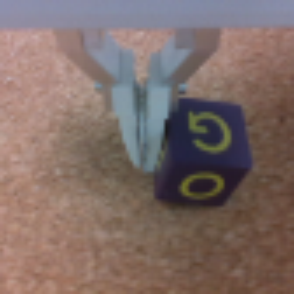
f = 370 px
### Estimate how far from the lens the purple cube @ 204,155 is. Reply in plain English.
Roughly 14.7 cm.

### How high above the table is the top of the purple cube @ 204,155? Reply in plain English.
It reaches 4.7 cm.

